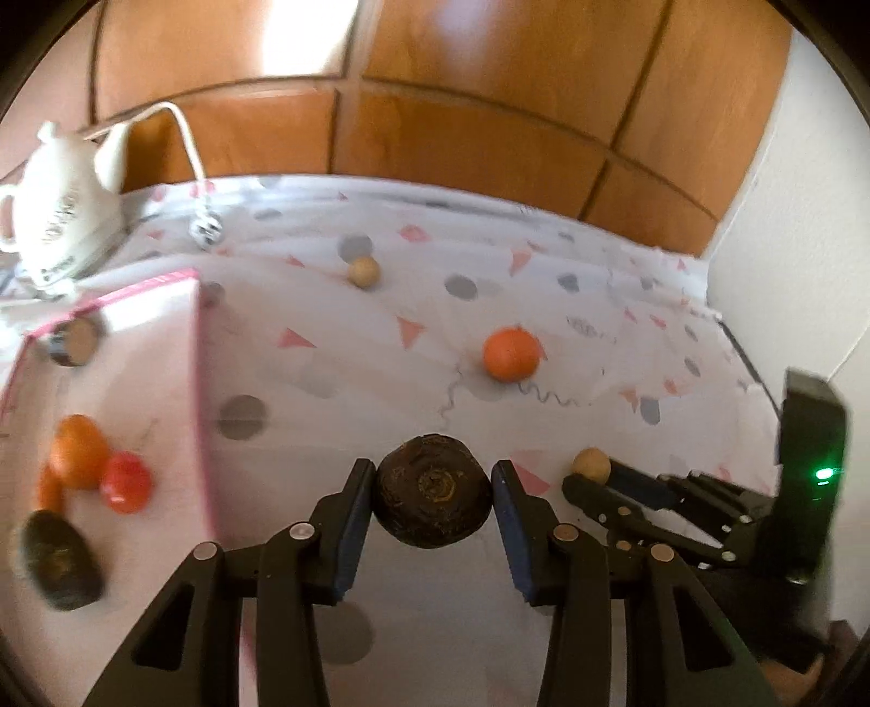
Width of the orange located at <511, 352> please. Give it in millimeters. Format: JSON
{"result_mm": 39}
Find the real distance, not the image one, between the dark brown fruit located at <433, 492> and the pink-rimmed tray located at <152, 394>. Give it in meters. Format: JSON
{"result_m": 0.178}
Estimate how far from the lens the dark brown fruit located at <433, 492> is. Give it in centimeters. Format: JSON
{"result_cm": 10.1}
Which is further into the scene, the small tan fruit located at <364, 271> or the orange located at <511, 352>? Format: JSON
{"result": "small tan fruit"}
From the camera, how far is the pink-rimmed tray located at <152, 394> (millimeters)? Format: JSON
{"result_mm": 150}
